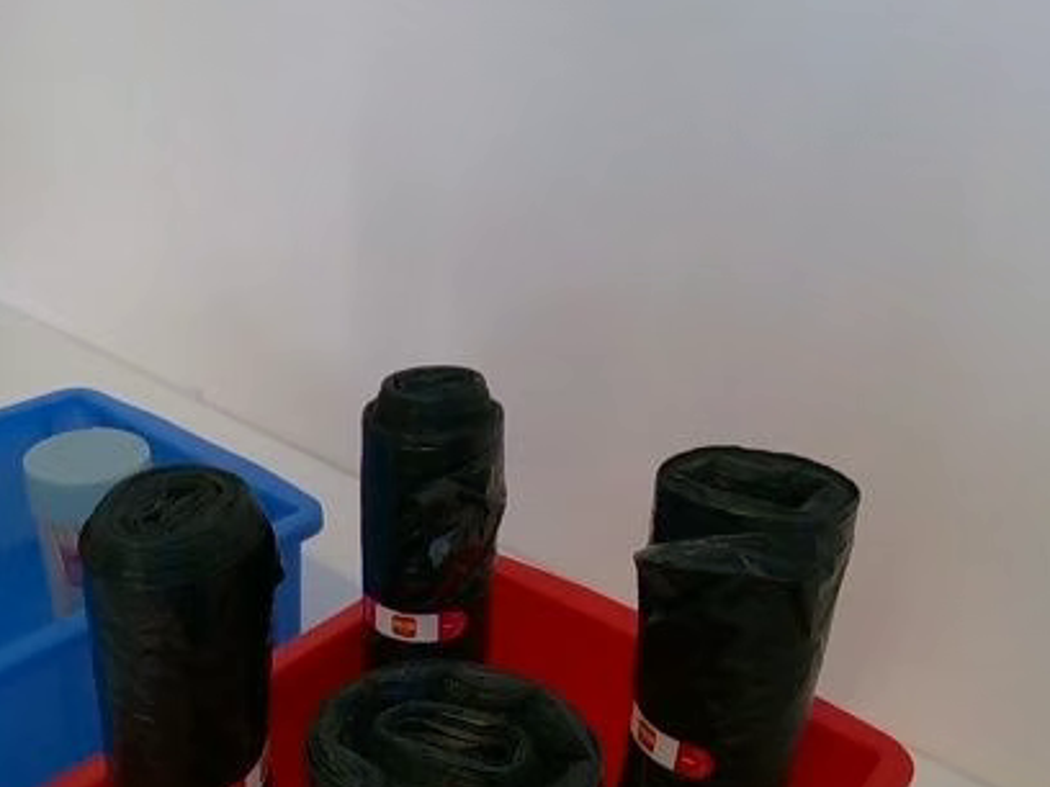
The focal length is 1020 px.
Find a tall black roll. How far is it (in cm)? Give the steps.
Position in the image: (181, 572)
Edges: (102, 713), (268, 694)
Apparent size = √((268 - 102)² + (713 - 694)²) = 167 px
Actual size ≈ 3.7 cm
Distance = focal length · actual size / apparent size = 1020 · 3.7 / 167 = 22.6 cm
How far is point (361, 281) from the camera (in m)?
0.518
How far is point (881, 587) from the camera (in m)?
0.389
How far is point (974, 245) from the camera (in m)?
0.324
